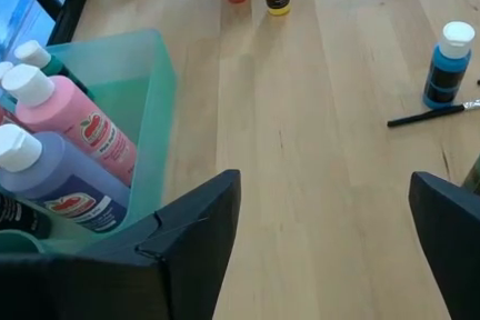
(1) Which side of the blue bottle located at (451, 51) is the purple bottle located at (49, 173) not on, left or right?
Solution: Right.
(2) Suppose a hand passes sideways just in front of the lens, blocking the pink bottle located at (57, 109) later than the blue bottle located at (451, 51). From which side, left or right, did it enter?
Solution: Right.
